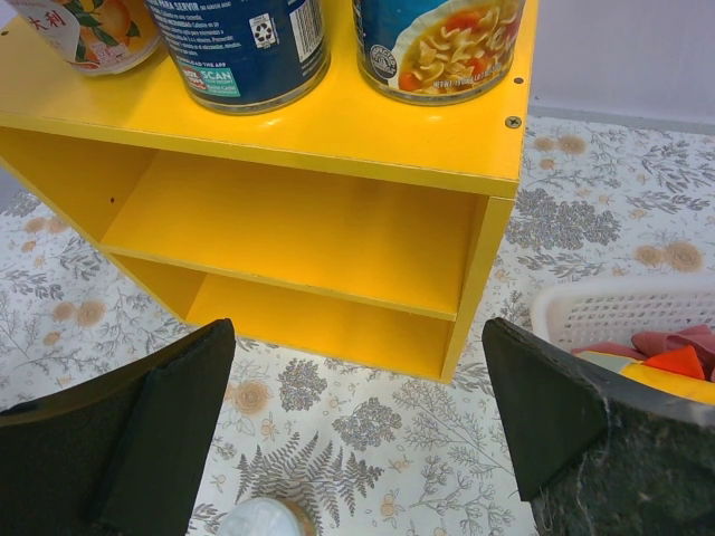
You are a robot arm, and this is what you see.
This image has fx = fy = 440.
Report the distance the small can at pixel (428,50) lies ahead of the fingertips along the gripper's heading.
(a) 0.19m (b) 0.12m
(b)
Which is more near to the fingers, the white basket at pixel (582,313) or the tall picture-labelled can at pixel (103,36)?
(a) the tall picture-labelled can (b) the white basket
(a)
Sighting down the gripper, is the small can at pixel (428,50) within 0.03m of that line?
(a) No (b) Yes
(a)
